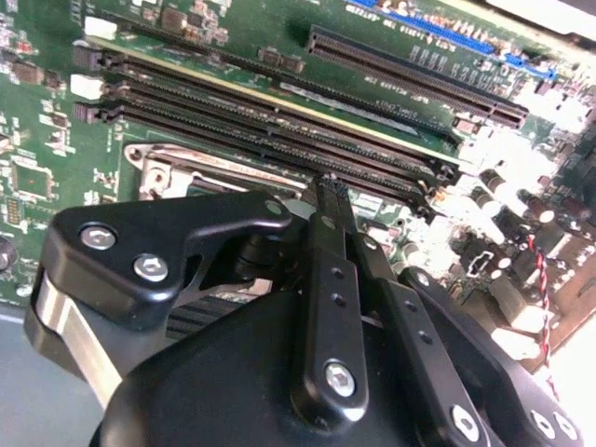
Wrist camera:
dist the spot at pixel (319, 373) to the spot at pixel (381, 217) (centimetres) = 12
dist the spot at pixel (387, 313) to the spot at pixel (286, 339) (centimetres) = 3
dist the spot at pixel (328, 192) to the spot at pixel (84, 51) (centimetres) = 10
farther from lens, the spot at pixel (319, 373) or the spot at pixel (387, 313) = spot at pixel (387, 313)
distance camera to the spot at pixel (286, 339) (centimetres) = 8
